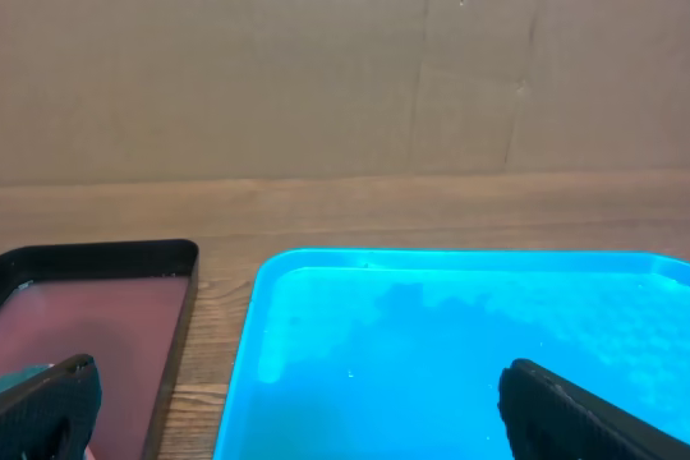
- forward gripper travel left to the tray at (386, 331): 19 centimetres.
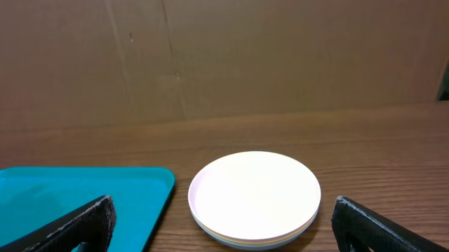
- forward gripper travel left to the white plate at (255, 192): 20 centimetres.
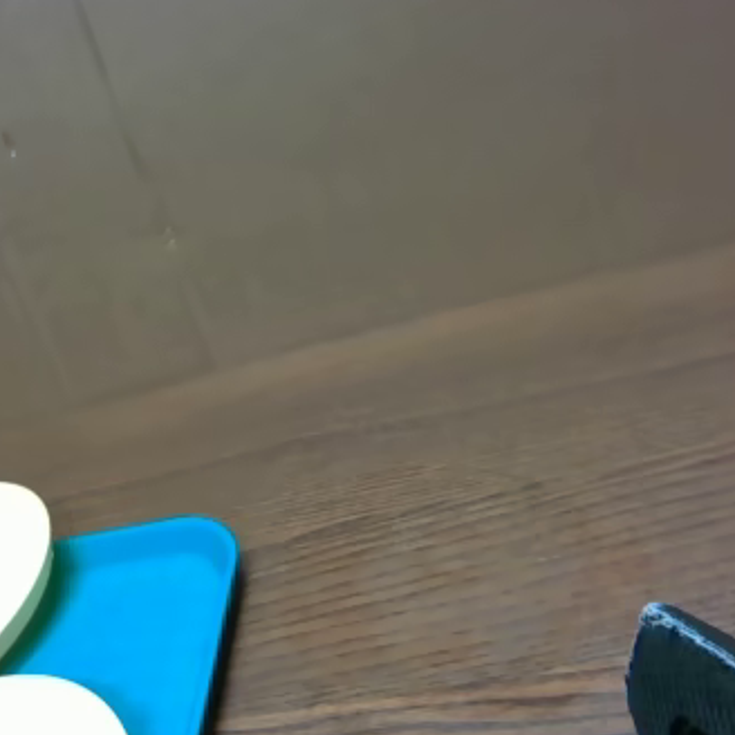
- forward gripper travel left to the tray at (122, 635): 22 centimetres.
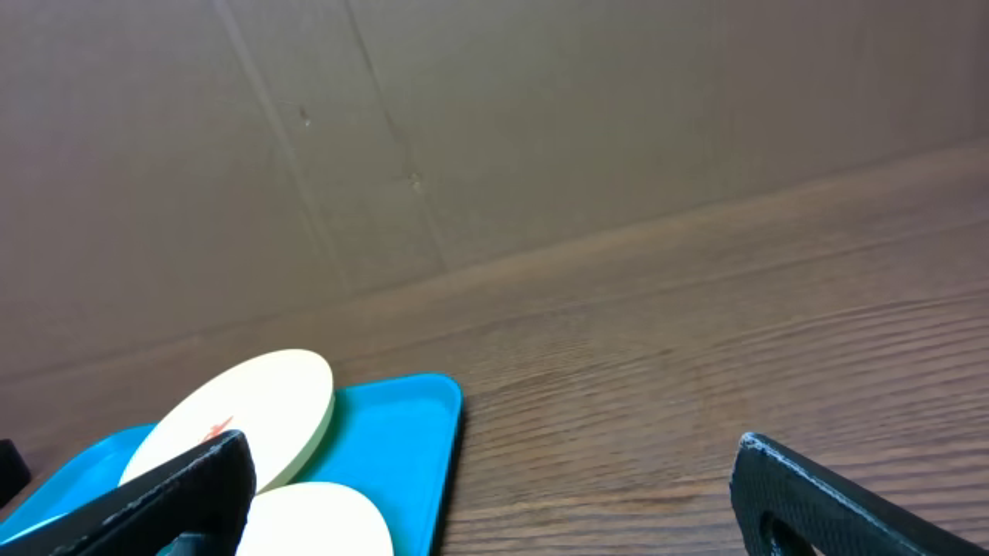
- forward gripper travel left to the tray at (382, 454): 22 centimetres.
